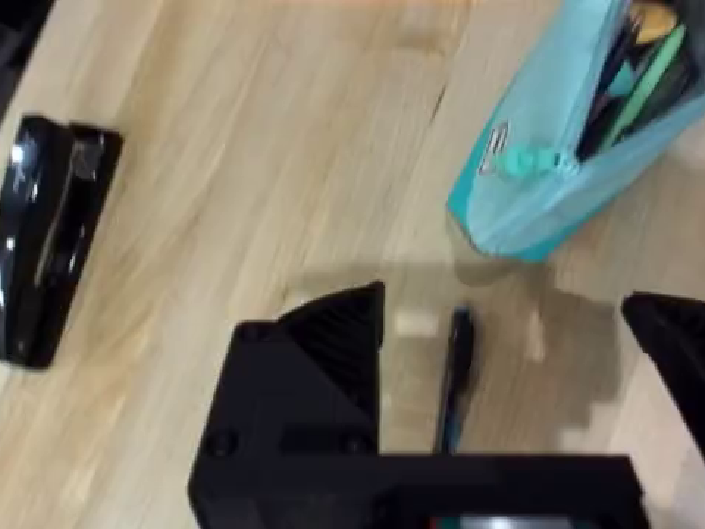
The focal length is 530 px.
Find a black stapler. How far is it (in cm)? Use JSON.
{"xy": [46, 234], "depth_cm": 36.3}
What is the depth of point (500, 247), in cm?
32.9
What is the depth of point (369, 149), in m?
0.38
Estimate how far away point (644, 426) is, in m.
0.34
